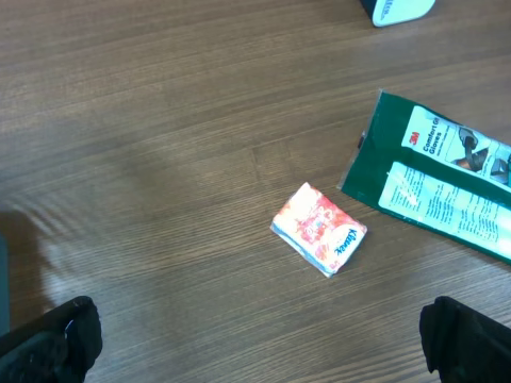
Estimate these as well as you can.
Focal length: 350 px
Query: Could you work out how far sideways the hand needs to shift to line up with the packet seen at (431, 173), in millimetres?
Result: Right by 173 millimetres.
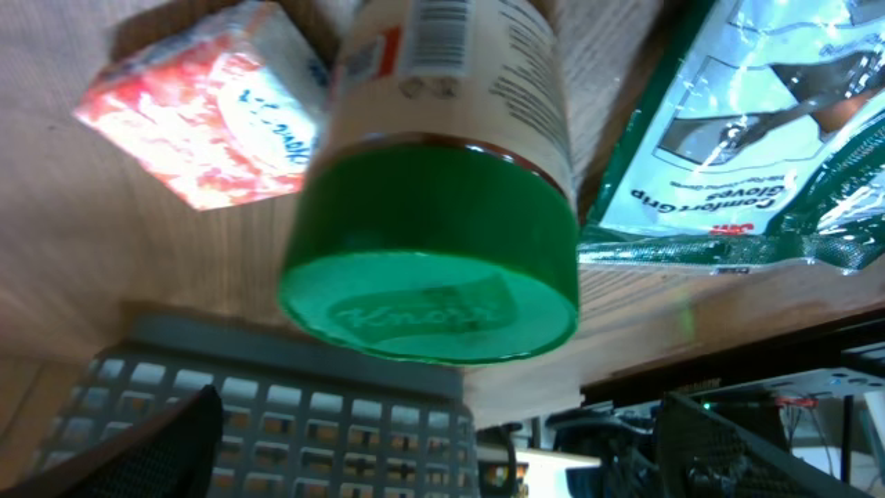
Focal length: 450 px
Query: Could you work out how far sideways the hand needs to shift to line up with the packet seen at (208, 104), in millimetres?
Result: Left by 66 millimetres.
